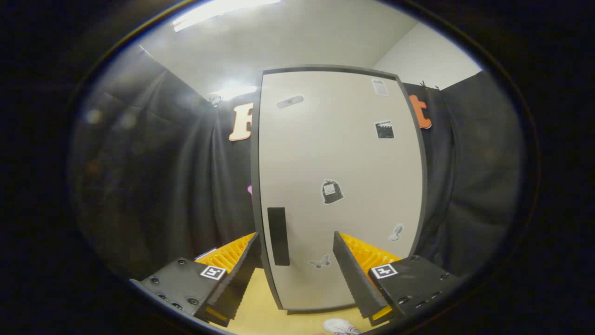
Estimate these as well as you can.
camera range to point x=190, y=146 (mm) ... 695
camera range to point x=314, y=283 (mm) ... 244
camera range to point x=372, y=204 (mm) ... 247
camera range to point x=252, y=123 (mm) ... 265
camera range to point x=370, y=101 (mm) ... 261
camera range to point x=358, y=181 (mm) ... 251
